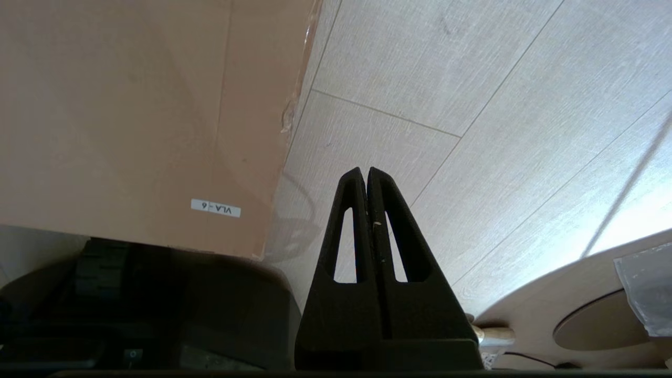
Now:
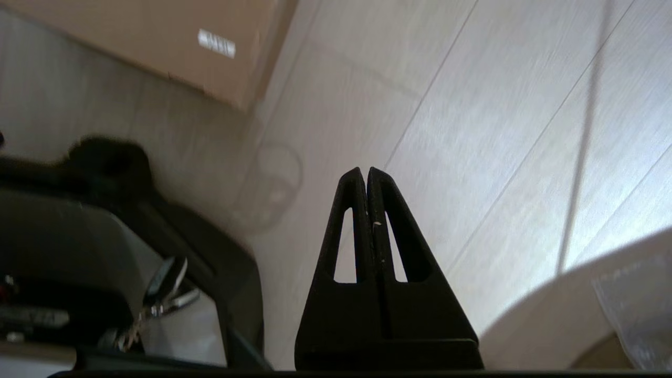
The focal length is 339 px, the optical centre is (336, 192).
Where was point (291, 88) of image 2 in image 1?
[301, 141]
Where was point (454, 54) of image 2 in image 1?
[508, 85]
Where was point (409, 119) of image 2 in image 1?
[445, 156]
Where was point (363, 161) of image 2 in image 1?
hidden
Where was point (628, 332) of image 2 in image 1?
[637, 291]
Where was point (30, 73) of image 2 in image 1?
out of view
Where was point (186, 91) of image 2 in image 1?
hidden
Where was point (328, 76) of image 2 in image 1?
[346, 124]
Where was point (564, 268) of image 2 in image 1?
[590, 253]
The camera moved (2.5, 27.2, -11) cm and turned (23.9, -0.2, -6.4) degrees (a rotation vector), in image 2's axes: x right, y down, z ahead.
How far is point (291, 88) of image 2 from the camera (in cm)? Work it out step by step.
Match in image 1: (301, 141)
Lens distortion: small
Without the rotation = (301, 141) rotated by (-23.9, 0.2, 6.4) degrees = (299, 281)
Disparity in y = 281 - 88 = 193 px
Pixels from centre = 281 - 192 = 89 px
Depth = (focal length × move down - pixels from centre × move ahead) / disparity = (339 × 27.2 - 89 × (-11)) / 193 = (9220.8 - (-979)) / 193 = 10199.8 / 193 = 52.8 cm
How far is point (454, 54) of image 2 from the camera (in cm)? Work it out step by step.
Match in image 1: (508, 85)
Lens distortion: small
Without the rotation = (508, 85) rotated by (-23.9, 0.2, 6.4) degrees = (507, 249)
Disparity in y = 249 - 54 = 195 px
Pixels from centre = 249 - 192 = 57 px
Depth = (focal length × move down - pixels from centre × move ahead) / disparity = (339 × 27.2 - 57 × (-11)) / 195 = (9220.8 - (-627)) / 195 = 9847.8 / 195 = 50.5 cm
